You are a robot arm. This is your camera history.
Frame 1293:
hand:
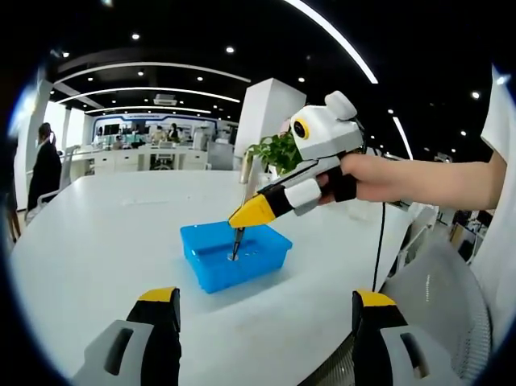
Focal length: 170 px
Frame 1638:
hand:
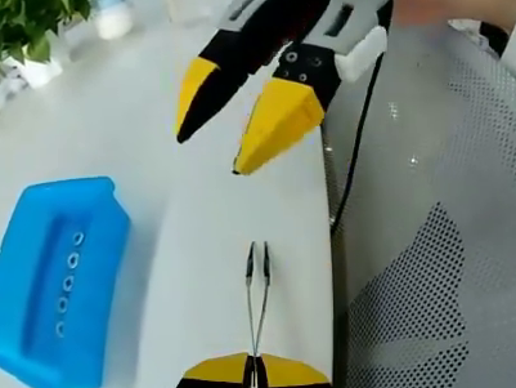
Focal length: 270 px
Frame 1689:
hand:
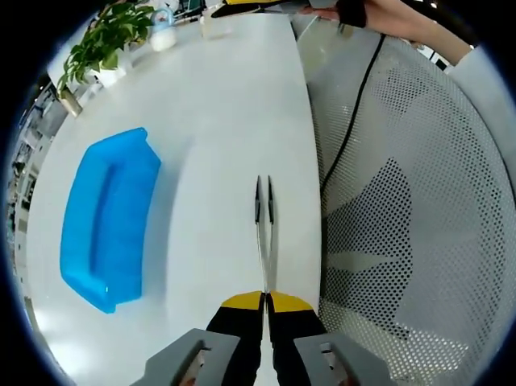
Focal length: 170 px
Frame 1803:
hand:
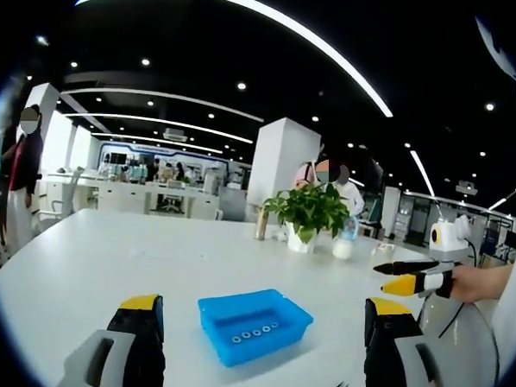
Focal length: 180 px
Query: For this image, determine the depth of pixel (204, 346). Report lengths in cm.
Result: 20.6 cm
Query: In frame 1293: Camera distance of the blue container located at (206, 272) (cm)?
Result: 20.0 cm
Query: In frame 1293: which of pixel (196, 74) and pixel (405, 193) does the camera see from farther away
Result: pixel (196, 74)
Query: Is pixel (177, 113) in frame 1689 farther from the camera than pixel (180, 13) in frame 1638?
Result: no
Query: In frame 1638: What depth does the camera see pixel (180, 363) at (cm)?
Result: 16.1 cm
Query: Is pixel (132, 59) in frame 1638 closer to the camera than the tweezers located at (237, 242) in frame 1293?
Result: no
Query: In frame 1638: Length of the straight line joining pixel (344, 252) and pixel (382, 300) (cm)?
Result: 5.8 cm
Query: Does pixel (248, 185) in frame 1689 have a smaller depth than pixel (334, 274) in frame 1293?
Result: yes
